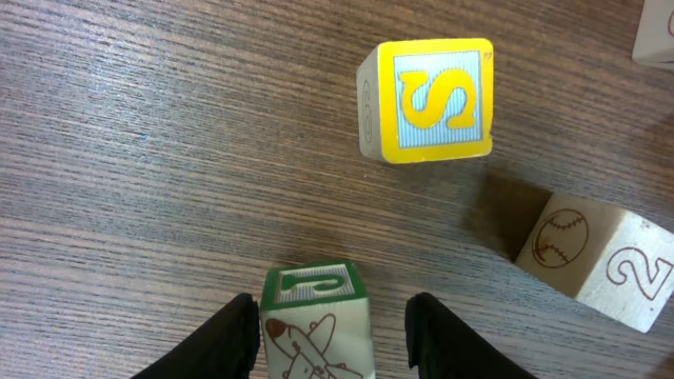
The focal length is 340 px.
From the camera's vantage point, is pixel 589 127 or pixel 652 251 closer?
pixel 652 251

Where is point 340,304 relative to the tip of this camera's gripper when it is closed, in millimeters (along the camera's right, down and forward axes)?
(2, -4, -6)

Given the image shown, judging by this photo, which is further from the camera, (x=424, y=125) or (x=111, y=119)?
(x=111, y=119)

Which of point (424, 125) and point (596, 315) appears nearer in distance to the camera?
point (424, 125)

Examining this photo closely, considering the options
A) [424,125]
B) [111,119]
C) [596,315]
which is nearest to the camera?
[424,125]

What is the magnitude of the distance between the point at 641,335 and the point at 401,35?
154 mm

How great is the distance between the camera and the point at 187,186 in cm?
11.2

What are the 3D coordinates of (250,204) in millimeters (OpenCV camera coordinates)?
(-29, 5, 115)

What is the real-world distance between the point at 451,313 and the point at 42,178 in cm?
12.7

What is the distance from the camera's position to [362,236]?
121 millimetres

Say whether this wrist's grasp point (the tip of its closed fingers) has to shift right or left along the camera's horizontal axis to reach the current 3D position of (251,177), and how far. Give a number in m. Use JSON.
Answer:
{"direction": "left", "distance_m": 0.028}

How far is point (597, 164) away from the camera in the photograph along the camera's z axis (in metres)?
0.13

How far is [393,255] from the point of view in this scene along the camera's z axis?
12.3 cm

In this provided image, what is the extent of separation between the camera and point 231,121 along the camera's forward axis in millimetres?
111

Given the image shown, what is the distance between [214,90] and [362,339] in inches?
3.43

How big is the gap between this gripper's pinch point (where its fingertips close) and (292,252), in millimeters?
30

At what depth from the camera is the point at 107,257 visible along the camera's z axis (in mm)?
112

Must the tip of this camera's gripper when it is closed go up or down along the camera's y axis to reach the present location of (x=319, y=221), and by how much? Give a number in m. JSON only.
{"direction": "up", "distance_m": 0.023}

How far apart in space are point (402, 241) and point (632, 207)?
92 millimetres

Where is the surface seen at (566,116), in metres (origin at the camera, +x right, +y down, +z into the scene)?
(0.082, -0.027, 0.122)

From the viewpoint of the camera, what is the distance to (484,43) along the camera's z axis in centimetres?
8.5

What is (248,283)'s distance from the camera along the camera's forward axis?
11.9 centimetres

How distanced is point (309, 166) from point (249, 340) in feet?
0.18

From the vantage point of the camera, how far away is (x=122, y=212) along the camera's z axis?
0.364 ft

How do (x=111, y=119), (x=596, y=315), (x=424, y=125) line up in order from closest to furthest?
1. (x=424, y=125)
2. (x=111, y=119)
3. (x=596, y=315)

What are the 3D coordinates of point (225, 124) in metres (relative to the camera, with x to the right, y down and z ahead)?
(-0.036, -0.021, 0.111)

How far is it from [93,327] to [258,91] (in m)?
0.10
